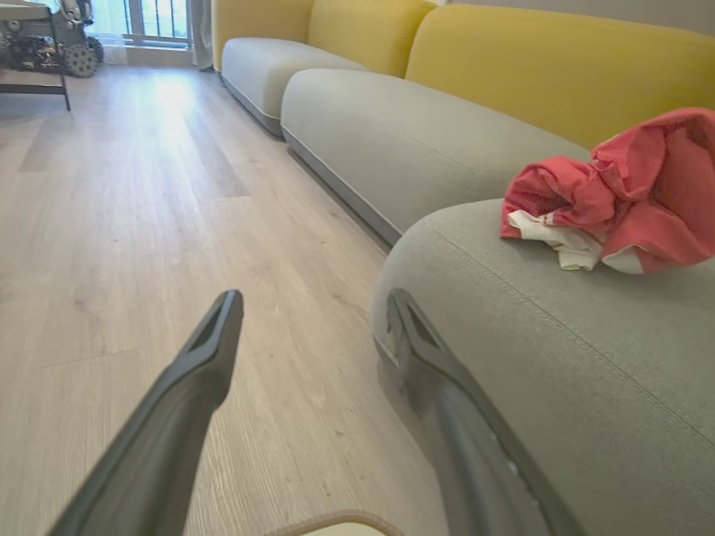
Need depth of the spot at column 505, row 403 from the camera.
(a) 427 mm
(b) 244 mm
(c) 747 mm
(a)

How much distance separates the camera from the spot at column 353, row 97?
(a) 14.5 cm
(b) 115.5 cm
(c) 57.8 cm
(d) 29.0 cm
(b)

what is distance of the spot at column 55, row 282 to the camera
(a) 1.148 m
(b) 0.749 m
(b)

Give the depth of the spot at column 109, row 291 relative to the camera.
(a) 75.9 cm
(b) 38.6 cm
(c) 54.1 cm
(a)

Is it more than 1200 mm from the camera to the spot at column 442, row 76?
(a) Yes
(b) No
(a)

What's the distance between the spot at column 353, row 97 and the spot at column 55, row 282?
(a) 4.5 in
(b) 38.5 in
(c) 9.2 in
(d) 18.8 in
(b)

